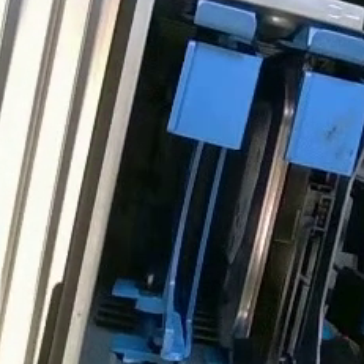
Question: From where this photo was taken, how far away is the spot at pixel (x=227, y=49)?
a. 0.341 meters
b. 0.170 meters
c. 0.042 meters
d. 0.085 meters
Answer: b

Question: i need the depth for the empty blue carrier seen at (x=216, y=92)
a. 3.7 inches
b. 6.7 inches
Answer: b

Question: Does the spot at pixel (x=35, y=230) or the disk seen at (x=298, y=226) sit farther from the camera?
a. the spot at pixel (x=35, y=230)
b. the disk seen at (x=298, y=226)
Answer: a

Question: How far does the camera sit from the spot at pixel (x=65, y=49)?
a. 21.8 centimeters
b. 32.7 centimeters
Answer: b

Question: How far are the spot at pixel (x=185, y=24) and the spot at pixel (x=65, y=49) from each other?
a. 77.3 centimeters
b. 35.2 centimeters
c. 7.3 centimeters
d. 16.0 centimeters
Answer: d

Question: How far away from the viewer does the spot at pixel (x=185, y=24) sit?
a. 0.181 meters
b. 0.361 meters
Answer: a

